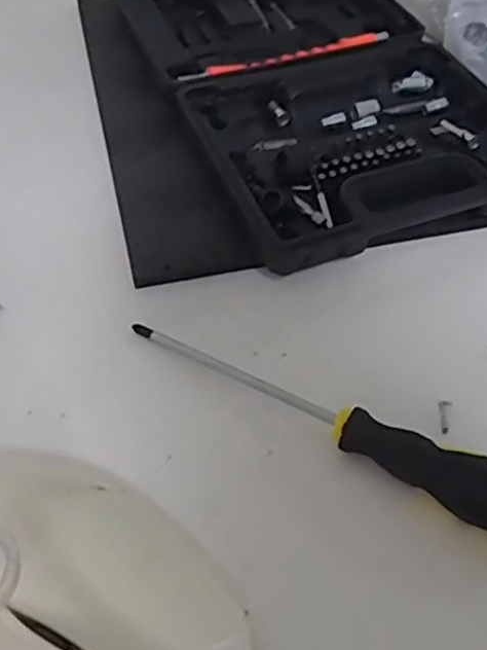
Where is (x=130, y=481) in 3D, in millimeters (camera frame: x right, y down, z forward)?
(-52, 72, 323)

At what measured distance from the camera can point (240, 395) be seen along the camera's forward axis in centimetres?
35.0

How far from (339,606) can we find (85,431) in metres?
0.14

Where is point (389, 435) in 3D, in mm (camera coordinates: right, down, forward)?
(68, 51, 318)

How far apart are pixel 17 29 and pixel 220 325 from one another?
34.6cm

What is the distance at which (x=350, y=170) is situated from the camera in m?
0.40

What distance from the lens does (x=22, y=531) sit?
257 millimetres

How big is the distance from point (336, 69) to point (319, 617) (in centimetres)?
35.2

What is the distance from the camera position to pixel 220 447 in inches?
13.25

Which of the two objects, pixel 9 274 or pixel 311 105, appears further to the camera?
pixel 311 105

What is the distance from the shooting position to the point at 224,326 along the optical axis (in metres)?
0.37

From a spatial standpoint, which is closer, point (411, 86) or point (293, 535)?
point (293, 535)

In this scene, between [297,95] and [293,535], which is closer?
[293,535]

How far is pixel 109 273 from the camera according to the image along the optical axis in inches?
15.52

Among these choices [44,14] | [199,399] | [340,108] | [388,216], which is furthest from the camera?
[44,14]

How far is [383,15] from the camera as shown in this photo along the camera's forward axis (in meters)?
0.54

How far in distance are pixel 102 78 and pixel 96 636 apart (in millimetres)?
394

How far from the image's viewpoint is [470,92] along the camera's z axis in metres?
0.47

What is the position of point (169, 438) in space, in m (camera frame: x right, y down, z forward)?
(-0.036, 0.055, 0.338)

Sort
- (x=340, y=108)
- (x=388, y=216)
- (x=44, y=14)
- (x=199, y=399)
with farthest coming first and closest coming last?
(x=44, y=14), (x=340, y=108), (x=388, y=216), (x=199, y=399)

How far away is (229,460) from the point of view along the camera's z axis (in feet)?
1.09

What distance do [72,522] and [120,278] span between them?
15.9cm

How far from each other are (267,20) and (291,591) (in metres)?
0.43
